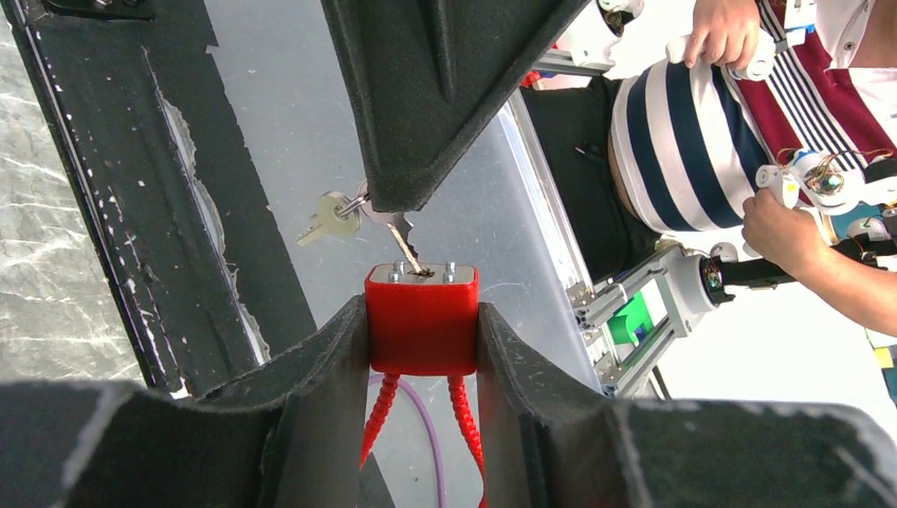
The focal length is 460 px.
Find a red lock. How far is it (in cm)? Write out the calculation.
Location: (421, 307)
Edges: (422, 276), (422, 375)
Size in pixels = 375 - 276 = 99 px
Physical size ≈ 3.0 cm
Distance from the camera = focal length · physical size / size in pixels = 460 · 3.0 / 99 = 13.9 cm
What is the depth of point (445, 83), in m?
0.105
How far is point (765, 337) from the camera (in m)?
1.916
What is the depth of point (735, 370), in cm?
201.4
